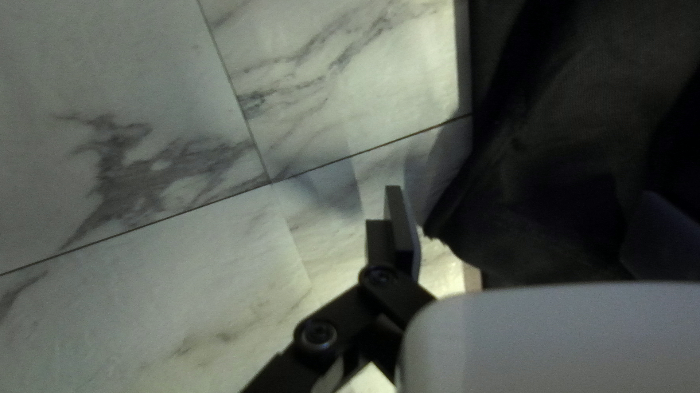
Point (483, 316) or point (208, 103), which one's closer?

Point (483, 316).

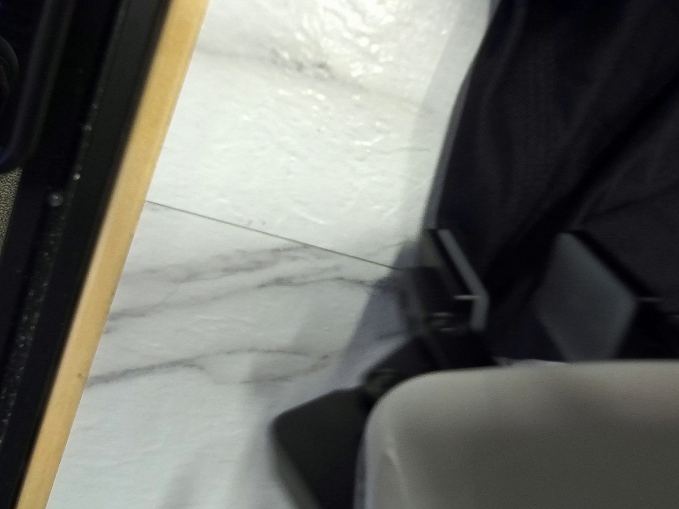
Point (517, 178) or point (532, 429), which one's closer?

Point (532, 429).

